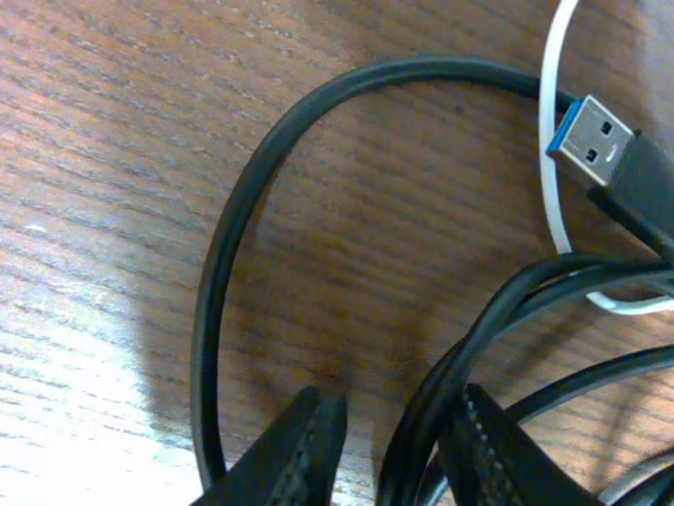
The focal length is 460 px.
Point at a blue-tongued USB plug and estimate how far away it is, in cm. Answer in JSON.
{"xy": [594, 141], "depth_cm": 8.9}
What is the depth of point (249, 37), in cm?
8.5
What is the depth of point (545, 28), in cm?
9.6
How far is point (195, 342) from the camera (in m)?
0.088
